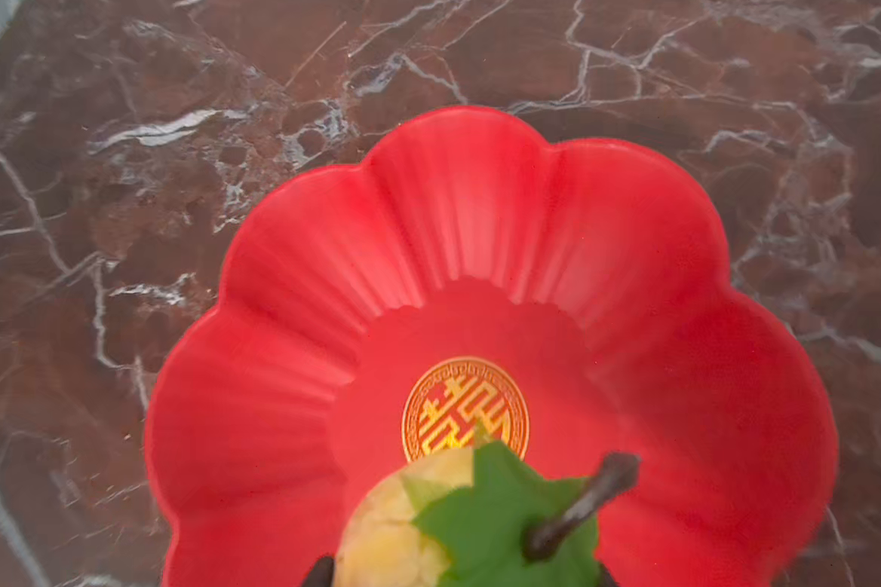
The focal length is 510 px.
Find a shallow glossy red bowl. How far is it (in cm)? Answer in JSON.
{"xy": [452, 202], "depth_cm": 24.3}
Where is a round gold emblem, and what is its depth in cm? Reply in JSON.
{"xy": [464, 409], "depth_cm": 23.7}
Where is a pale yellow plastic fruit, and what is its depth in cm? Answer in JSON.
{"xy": [397, 586], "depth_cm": 7.2}
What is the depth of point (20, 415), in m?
0.301
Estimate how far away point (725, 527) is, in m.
0.172
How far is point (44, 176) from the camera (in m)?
0.363
